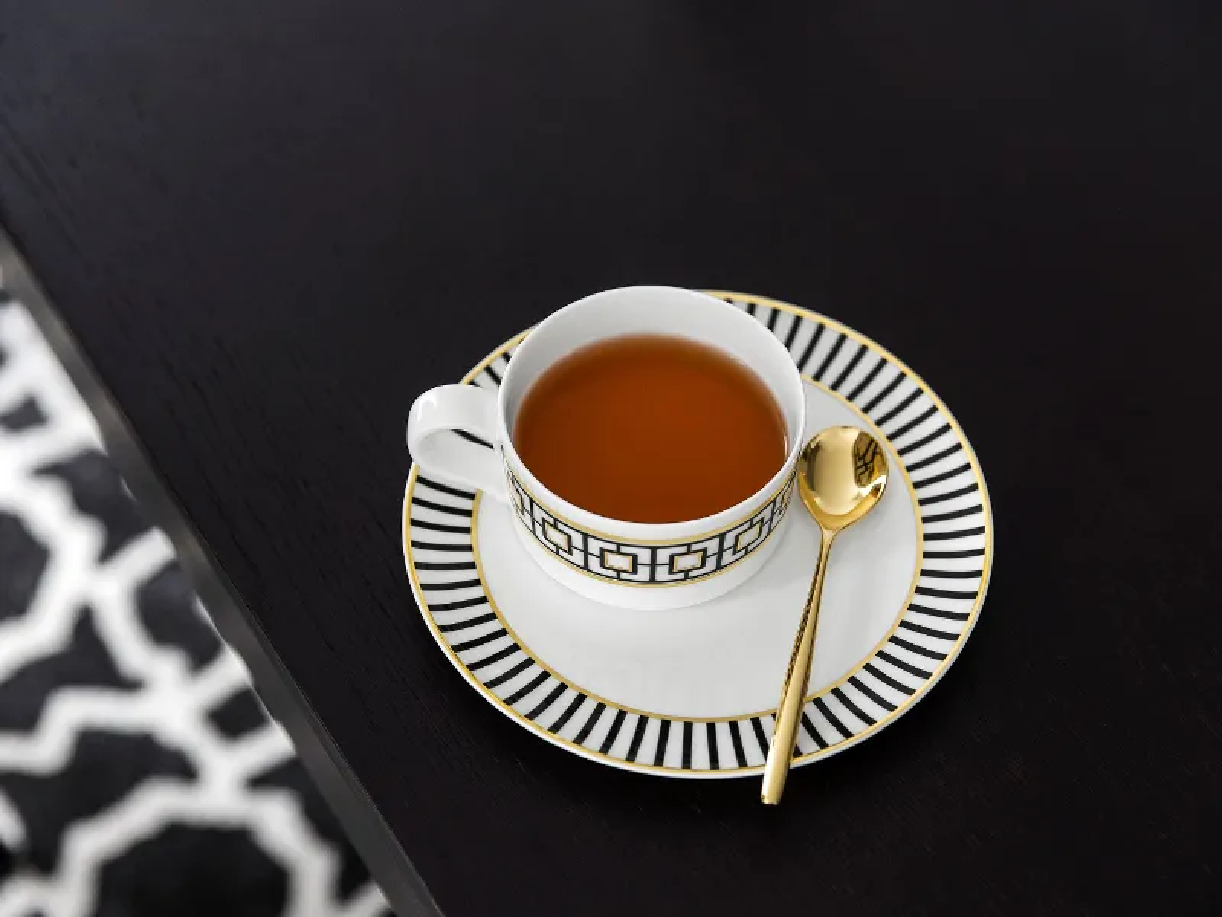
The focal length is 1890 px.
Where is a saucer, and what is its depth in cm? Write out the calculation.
Position in the image: (743, 631)
Endpoints: (454, 664), (990, 521)
Size in the image = √((990 − 454)² + (664 − 521)²) = 555 px
Actual size ≈ 15.7 cm
Depth = focal length × actual size / size in the image = 1890 × 15.7 / 555 = 53.5 cm
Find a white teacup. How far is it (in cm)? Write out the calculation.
Position in the image: (591, 534)
Endpoints: (411, 408), (787, 497)
Size in the image = √((787 − 411)² + (497 − 408)²) = 386 px
Actual size ≈ 10.8 cm
Depth = focal length × actual size / size in the image = 1890 × 10.8 / 386 = 52.9 cm
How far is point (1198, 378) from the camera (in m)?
0.606
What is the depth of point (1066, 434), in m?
0.595
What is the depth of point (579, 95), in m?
0.684
